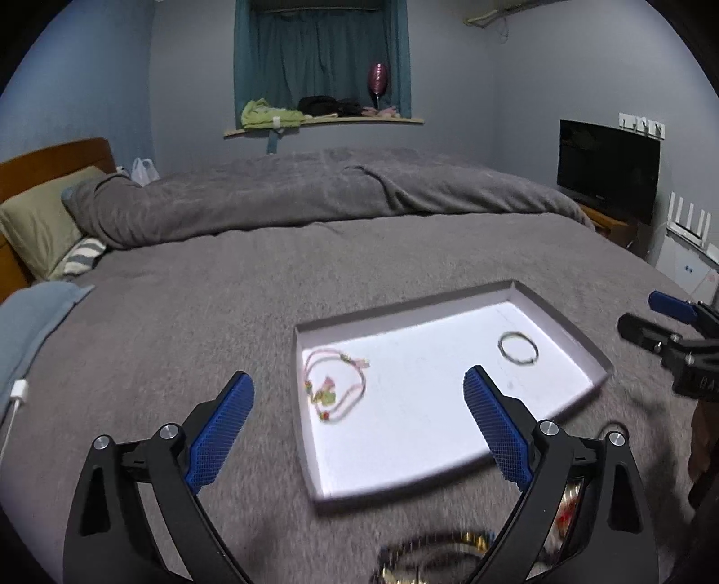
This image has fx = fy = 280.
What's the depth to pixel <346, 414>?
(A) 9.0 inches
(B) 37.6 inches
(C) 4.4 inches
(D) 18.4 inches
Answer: (A) 9.0 inches
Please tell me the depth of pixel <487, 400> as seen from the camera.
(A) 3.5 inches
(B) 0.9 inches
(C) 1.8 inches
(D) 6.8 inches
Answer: (A) 3.5 inches
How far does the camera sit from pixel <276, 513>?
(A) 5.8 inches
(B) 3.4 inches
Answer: (A) 5.8 inches
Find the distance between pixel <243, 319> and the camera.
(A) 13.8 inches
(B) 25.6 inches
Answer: (A) 13.8 inches
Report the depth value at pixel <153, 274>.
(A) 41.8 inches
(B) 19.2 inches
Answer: (B) 19.2 inches
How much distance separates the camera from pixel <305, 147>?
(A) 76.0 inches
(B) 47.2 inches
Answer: (A) 76.0 inches
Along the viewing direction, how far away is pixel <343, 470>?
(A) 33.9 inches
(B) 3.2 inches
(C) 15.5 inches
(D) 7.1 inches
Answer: (D) 7.1 inches
